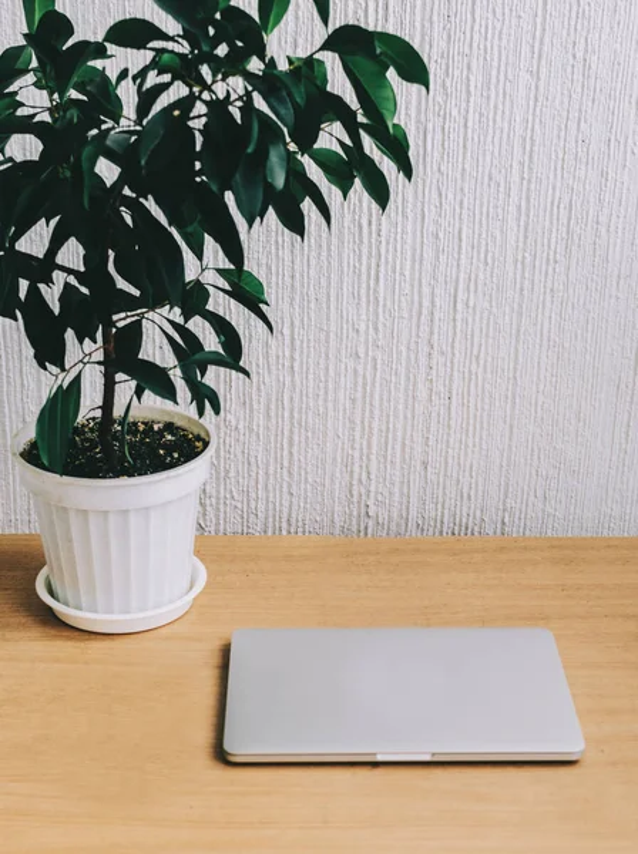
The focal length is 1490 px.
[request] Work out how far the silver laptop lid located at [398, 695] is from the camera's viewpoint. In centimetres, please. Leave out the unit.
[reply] 140.7
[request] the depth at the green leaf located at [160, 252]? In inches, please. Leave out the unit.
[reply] 51.3
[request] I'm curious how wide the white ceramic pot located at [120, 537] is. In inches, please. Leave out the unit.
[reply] 8.9
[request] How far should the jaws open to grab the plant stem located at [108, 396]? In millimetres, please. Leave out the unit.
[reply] 11
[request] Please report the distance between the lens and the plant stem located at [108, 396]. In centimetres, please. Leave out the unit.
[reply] 145.9
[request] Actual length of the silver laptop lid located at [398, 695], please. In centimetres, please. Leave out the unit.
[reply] 32.3
